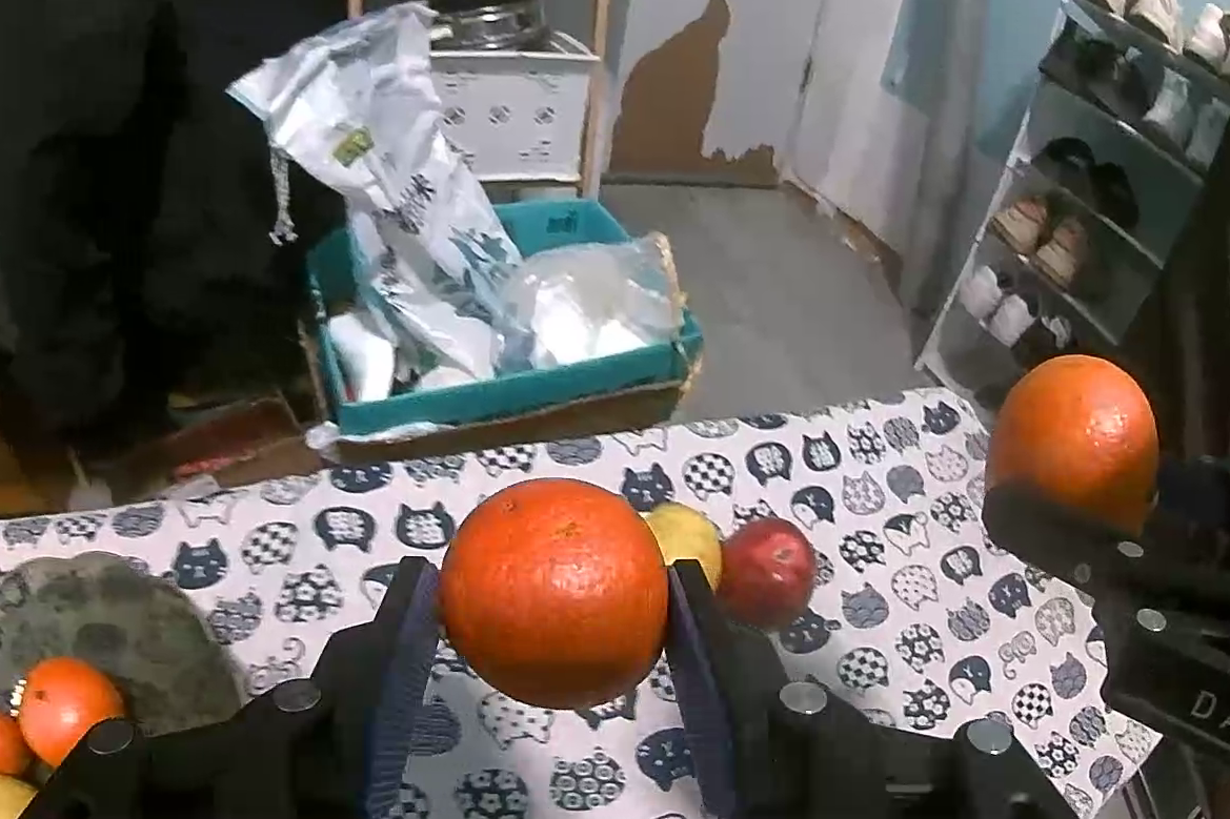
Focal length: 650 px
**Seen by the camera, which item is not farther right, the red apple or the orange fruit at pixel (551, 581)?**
the orange fruit

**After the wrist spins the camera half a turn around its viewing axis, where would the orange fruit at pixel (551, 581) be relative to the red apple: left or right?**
right

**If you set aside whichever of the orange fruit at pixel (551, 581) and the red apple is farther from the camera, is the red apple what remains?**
no

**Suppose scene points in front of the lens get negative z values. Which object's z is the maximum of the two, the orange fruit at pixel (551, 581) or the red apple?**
the orange fruit

